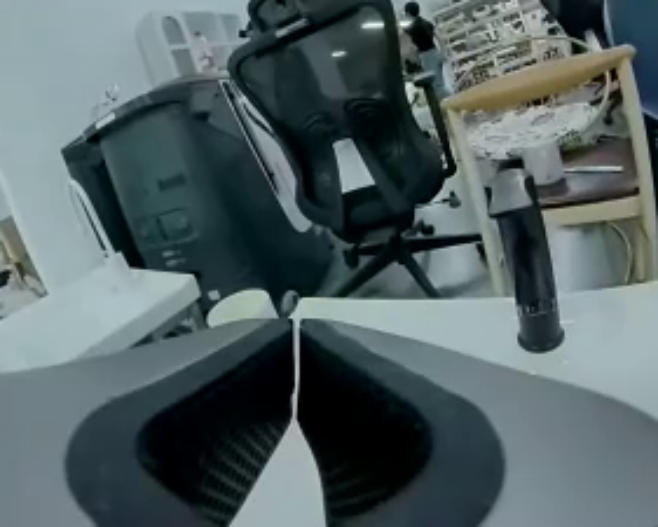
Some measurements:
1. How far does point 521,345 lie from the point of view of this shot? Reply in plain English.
The estimated depth of point 521,345 from the camera is 14.2in.
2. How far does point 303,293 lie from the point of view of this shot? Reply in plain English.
The estimated depth of point 303,293 from the camera is 62.6in.
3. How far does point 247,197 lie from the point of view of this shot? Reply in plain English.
The estimated depth of point 247,197 from the camera is 52.3in.
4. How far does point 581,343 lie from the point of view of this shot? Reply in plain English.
The estimated depth of point 581,343 from the camera is 12.9in.
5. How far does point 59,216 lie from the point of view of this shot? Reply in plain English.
The estimated depth of point 59,216 from the camera is 45.9in.
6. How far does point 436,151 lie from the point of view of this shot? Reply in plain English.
The estimated depth of point 436,151 from the camera is 40.6in.
